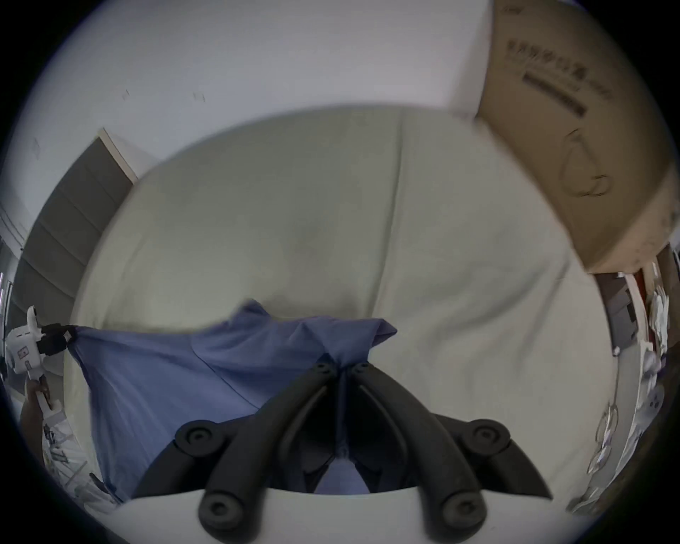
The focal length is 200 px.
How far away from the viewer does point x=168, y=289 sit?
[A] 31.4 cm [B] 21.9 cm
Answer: [B] 21.9 cm
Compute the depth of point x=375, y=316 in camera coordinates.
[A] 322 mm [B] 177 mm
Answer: [B] 177 mm
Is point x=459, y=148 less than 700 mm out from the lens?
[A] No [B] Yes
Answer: [B] Yes
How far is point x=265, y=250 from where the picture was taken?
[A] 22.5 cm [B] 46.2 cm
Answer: [A] 22.5 cm
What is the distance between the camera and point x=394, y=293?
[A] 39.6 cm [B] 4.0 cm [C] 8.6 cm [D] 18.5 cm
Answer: [D] 18.5 cm
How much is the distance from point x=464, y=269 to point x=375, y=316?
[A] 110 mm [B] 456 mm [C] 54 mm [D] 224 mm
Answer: [A] 110 mm
